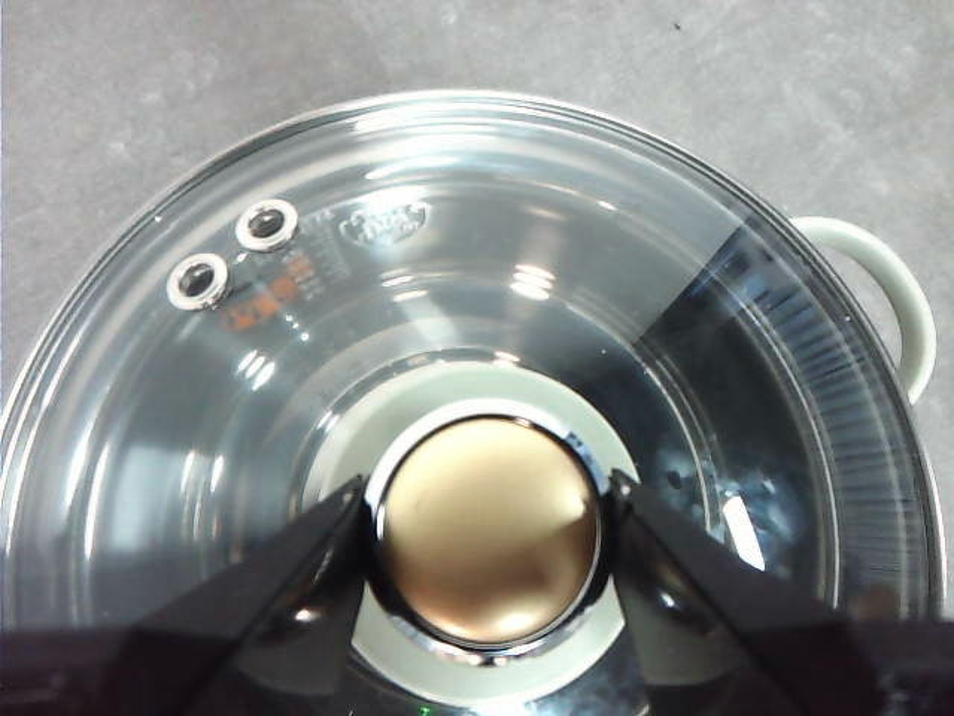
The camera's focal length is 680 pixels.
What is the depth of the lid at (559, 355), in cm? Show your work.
Actual size ≈ 22.4 cm
Edges: (31, 363), (882, 351)
Apparent size = √((882 - 31)² + (363 - 351)²) = 851 px
Distance = focal length · actual size / apparent size = 680 · 22.4 / 851 = 17.9 cm
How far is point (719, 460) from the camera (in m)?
0.201
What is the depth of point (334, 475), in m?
0.175
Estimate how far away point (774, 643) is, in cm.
8.7
